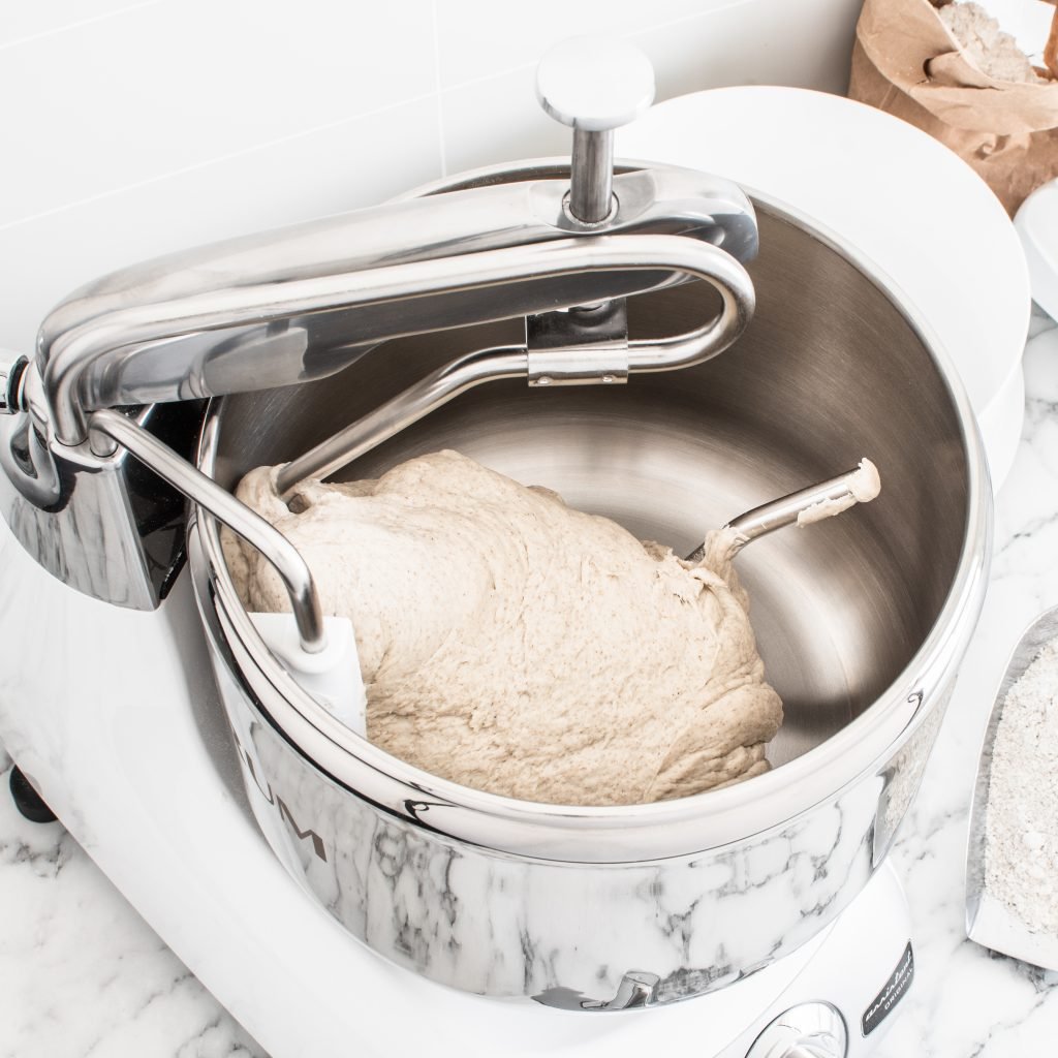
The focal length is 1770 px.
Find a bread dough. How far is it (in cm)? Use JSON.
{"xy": [525, 633], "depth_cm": 61.7}
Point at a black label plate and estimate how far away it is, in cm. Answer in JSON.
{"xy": [890, 993], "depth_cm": 65.2}
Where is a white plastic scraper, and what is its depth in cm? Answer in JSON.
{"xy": [320, 665], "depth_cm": 52.9}
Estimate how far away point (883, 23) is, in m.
0.774
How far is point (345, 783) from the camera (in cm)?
51.1
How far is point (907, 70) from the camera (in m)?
0.783
